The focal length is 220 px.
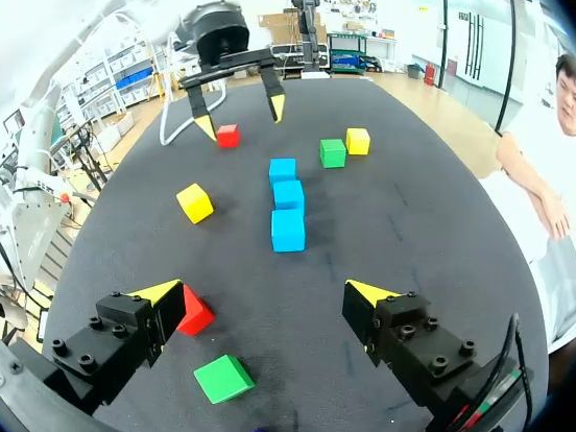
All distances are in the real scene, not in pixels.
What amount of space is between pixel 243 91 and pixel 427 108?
286.6 cm

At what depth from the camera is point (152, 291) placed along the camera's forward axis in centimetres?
7.8

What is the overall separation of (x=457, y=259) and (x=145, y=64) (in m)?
4.84

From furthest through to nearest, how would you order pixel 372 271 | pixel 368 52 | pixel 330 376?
pixel 368 52 > pixel 372 271 > pixel 330 376

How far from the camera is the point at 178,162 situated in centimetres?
33.9

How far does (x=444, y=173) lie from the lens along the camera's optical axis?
0.28 metres

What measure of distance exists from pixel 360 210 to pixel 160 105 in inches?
153.99

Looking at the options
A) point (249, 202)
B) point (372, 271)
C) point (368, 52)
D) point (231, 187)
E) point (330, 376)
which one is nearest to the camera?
point (330, 376)

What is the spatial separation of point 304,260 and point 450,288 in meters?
0.16

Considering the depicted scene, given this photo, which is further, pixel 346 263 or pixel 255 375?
pixel 346 263

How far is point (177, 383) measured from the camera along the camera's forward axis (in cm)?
13.1

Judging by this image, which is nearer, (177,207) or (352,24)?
(177,207)

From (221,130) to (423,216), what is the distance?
32.6cm

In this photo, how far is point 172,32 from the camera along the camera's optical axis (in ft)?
0.73

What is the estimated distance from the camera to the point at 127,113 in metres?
2.41

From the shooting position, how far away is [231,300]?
7.35 inches

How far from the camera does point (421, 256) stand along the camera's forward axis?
20.1cm

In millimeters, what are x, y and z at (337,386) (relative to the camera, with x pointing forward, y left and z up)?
(132, -42, -134)

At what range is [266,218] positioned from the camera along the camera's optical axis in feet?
0.81

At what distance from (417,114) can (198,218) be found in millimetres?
2800

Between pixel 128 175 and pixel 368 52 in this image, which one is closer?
pixel 128 175

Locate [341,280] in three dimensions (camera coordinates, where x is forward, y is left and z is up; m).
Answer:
(0.195, -0.050, -0.059)

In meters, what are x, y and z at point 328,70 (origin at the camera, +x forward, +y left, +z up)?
(3.188, -0.748, 2.510)
